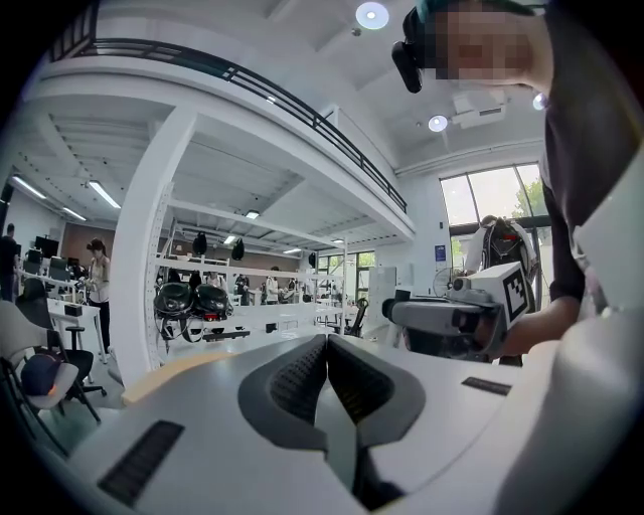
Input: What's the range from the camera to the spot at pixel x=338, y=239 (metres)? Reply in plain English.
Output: Maybe 4.74 m.
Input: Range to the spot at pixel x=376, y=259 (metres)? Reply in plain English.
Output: It's about 4.87 m away.
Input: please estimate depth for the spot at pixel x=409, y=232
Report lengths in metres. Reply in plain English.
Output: Roughly 3.85 m.
